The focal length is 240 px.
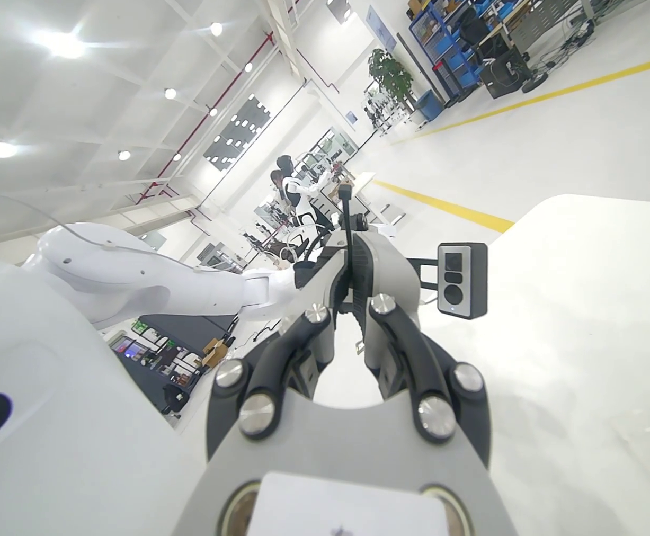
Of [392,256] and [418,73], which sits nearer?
[392,256]

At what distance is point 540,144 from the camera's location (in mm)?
1660

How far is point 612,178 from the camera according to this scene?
1066mm

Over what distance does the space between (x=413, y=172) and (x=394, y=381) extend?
3935mm

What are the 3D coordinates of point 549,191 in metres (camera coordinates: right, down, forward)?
(1.438, -0.490, 1.331)

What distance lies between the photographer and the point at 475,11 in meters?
2.82

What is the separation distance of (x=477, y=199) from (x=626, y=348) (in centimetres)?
192.2

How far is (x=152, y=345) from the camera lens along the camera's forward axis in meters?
4.36

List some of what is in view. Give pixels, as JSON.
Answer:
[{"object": "black zip tie", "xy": [347, 219]}]

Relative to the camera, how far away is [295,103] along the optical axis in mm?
6116

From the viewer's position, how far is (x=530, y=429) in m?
0.32

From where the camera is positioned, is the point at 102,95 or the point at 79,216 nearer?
the point at 102,95

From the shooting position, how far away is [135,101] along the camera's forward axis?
459.0cm

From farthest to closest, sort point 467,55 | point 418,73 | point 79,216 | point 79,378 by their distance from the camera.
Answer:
point 79,216
point 418,73
point 467,55
point 79,378

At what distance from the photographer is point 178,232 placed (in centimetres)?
650.0

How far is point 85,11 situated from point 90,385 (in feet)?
17.92

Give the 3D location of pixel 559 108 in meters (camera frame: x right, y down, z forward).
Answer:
(2.043, -1.391, 1.740)

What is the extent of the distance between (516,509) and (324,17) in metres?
8.09
